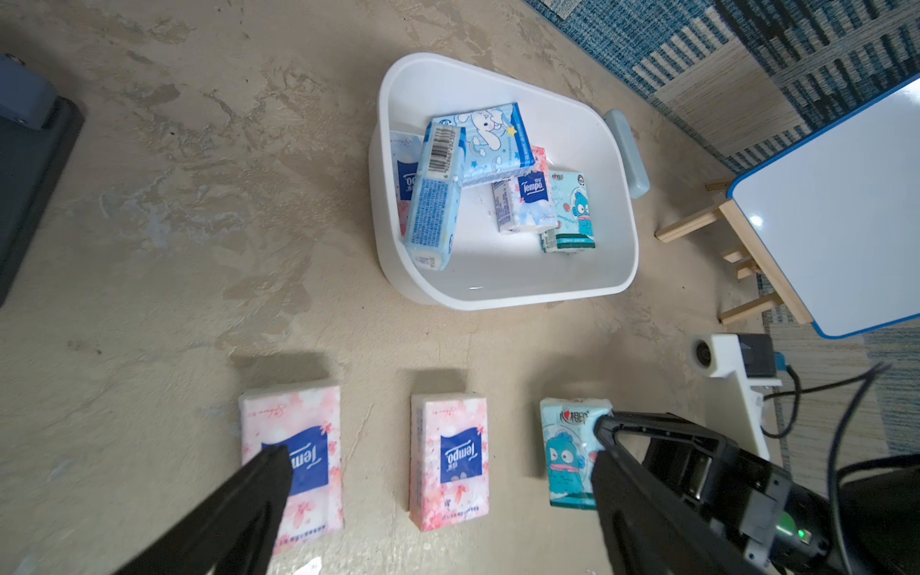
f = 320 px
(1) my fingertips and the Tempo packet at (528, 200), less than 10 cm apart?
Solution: nope
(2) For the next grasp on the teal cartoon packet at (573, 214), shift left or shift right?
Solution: right
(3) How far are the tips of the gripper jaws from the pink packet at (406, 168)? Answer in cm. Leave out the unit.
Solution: 18
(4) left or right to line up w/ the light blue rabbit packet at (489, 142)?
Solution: right
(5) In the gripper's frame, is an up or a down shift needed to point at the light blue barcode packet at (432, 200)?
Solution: up
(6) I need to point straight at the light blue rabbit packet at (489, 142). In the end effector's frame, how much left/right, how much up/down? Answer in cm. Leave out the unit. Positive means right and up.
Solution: [4, 6]
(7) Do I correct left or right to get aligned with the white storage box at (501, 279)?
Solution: right
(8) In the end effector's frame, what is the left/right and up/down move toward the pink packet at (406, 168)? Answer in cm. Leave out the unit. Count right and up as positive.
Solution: [-3, 5]
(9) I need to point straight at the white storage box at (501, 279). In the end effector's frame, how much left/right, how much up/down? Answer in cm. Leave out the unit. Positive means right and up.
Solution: [5, -4]
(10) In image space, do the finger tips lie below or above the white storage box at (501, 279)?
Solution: below
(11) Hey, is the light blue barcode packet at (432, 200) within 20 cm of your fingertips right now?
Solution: yep
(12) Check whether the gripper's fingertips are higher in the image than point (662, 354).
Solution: nope
